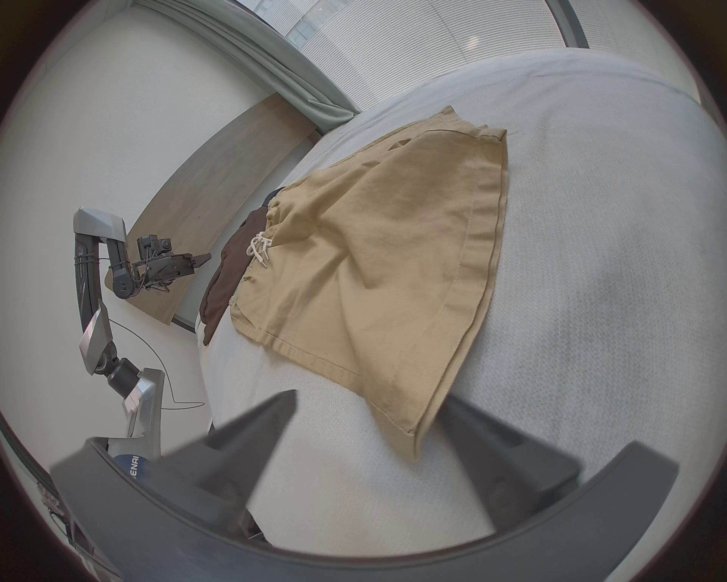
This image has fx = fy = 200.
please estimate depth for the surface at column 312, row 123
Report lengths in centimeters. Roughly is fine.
That's 108 cm.
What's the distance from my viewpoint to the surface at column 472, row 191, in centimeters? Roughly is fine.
Looks like 13 cm.
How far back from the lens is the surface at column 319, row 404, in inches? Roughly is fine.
It's about 5 in away.
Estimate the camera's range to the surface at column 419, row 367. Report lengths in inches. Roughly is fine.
Somewhere near 3 in.
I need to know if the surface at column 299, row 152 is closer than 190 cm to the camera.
yes
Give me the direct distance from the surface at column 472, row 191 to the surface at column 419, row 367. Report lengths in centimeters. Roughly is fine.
That's roughly 13 cm.
